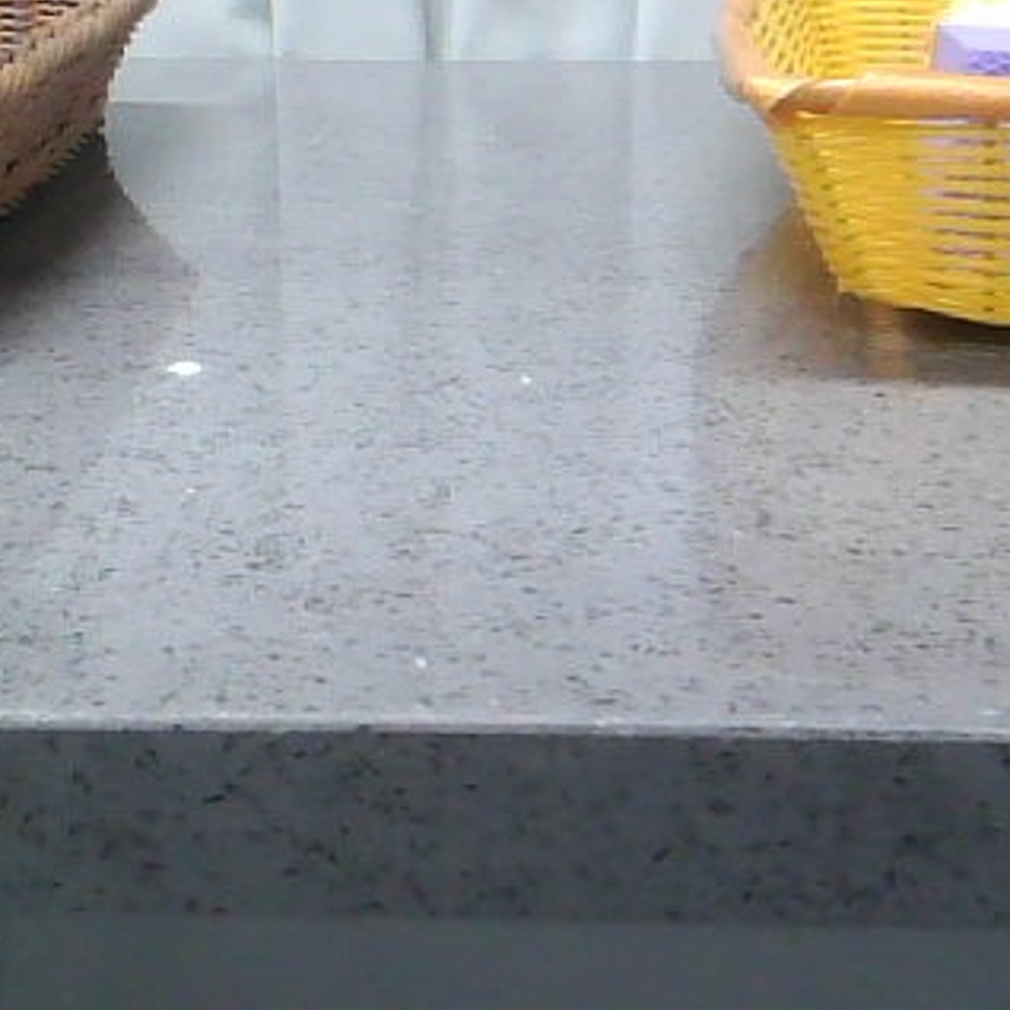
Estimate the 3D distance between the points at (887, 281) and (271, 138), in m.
0.535
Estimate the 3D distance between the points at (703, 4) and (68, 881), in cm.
67.2
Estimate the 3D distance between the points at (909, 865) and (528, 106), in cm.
65.3
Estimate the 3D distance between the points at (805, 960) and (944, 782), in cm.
5.9
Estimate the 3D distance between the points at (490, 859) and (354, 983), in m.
0.054
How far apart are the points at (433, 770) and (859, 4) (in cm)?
53.4
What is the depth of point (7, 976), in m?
0.296
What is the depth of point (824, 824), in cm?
25.5
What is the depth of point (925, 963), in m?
0.292
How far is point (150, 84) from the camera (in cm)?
84.2
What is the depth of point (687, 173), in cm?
84.8
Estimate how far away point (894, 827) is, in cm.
25.5
